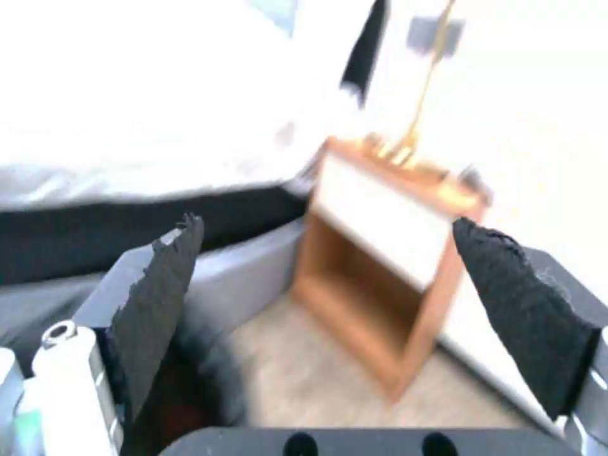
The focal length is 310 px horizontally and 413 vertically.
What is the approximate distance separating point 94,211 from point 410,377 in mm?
798

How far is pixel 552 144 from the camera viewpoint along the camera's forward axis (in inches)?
32.20

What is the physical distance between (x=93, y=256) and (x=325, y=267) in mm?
695

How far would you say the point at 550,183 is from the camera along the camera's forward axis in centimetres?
83.0

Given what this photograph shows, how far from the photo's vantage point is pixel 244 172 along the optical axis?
0.715 m

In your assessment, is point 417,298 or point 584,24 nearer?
point 584,24

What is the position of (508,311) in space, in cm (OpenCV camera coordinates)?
(6.2, 1.9, 9.5)

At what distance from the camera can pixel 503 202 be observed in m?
0.907

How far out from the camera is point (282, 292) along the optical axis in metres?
1.001

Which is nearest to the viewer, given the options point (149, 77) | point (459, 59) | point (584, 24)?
point (149, 77)

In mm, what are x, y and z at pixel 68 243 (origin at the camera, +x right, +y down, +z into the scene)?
(-398, 19, 520)

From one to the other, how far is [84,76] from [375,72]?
2.979ft

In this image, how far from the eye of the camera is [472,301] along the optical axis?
981 mm

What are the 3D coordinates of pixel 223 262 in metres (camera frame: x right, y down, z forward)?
(-0.194, 0.061, 0.738)

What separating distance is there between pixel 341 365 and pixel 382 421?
0.150 metres

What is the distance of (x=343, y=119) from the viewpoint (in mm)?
1039

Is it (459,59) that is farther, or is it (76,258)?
(459,59)

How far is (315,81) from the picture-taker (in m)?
0.901

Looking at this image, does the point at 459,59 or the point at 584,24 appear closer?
the point at 584,24

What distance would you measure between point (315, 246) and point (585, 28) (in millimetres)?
797

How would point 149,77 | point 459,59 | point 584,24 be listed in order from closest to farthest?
1. point 149,77
2. point 584,24
3. point 459,59

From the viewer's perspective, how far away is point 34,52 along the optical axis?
40.6cm
